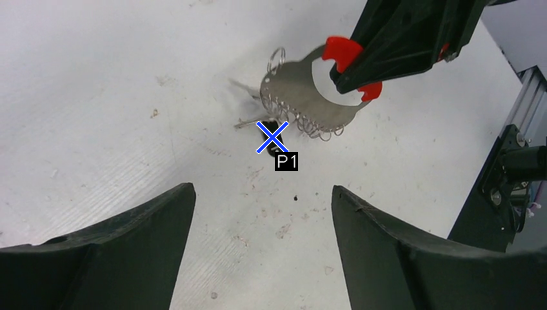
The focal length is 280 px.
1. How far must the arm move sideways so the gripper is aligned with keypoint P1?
right: 0.4 centimeters
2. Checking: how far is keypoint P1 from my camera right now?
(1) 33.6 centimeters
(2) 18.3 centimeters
1
